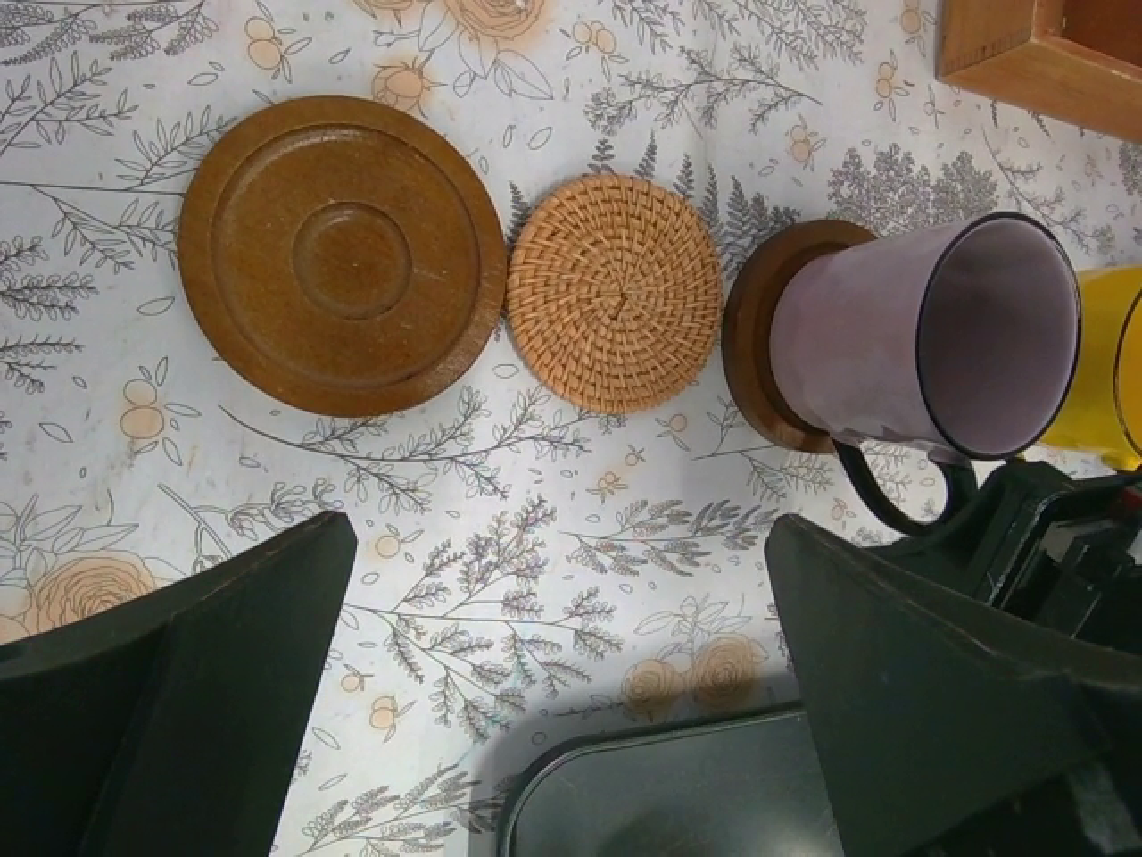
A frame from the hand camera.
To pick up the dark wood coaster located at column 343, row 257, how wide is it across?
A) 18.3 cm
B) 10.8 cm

B

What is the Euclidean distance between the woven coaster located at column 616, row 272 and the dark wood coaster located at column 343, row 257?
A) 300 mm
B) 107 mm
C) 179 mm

B

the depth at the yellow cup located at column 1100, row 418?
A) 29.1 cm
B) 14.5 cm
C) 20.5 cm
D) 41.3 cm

A

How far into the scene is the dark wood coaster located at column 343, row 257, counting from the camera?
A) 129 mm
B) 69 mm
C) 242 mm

C

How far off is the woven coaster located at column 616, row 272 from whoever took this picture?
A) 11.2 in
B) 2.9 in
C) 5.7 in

A

